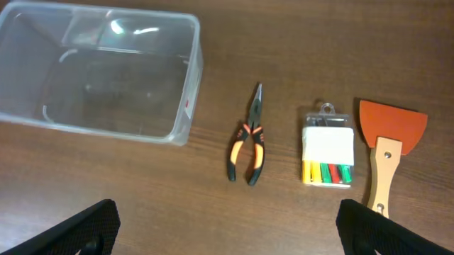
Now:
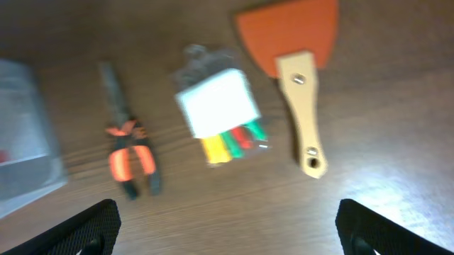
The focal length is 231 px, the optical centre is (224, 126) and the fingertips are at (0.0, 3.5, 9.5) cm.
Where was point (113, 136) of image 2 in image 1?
[245, 130]
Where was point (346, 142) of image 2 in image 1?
[402, 214]
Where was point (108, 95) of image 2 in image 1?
[251, 104]
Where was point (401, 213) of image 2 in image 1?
out of view
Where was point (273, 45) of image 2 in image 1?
[378, 128]
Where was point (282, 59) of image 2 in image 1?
[380, 139]
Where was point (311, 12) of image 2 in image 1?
[409, 120]
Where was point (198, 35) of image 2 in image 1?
[329, 99]
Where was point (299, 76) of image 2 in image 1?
[388, 153]
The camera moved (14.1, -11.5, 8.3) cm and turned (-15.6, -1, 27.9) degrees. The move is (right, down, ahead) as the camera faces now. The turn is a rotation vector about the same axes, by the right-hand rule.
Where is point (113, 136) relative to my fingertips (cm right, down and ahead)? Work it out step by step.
In image 1: (245, 130)
Lens distortion: small
Without the rotation = (245, 130) rotated by (15.6, 1, -27.9) degrees = (234, 56)
Disparity in x = 234 - 113 = 121 px
Pixels from centre = 234 - 224 = 10 px
Depth = (focal length * move right - pixels from centre * move ahead) / disparity = (231 * 14.1 - 10 * 8.3) / 121 = (3257.1 - 83) / 121 = 3174.1 / 121 = 26.2 cm
Right of the camera ~ -12.8 cm
Down from the camera ~ 1.1 cm
Offset = (right, down, depth) - fingertips = (-12.8, 1.1, 26.2) - (0.0, 3.5, 9.5) = (-12.8, -2.4, 16.7) cm
Would the fingertips close on that exact spot? no
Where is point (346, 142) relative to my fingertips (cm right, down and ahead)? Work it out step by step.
In image 1: (402, 214)
Lens distortion: small
Without the rotation = (402, 214) rotated by (15.6, 1, -27.9) degrees = (412, 58)
Disparity in y = 58 - 142 = -84 px
Pixels from centre = 58 - 126 = -68 px
Depth = (focal length * move down - pixels from centre * move ahead) / disparity = (231 * (-11.5) - (-68) * 8.3) / (-84) = (-2656.5 - (-564.4)) / (-84) = -2092.1 / (-84) = 24.9 cm
Right of the camera = (x - centre x) * depth / focal length = (346 - 224) * 24.9 / 231 = 13.2 cm
Down from the camera = (y - centre y) * depth / focal length = (142 - 126) * 24.9 / 231 = 1.7 cm
Offset = (right, down, depth) - fingertips = (13.2, 1.7, 24.9) - (0.0, 3.5, 9.5) = (13.2, -1.8, 15.4) cm
Would the fingertips close on that exact spot? no
